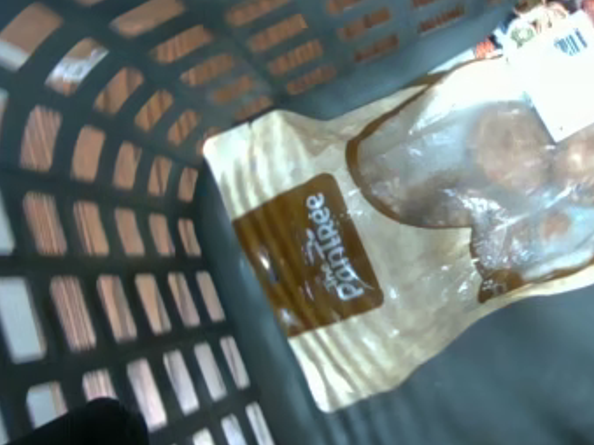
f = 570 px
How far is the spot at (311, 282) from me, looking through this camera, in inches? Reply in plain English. Its depth is about 11.3 in.
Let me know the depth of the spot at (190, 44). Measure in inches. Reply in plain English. Approximately 9.4 in.
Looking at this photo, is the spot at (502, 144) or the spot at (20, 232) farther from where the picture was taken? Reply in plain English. The spot at (502, 144) is deeper.
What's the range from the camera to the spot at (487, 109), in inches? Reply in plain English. It's about 10.6 in away.
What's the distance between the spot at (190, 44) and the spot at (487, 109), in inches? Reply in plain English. That's roughly 5.4 in.
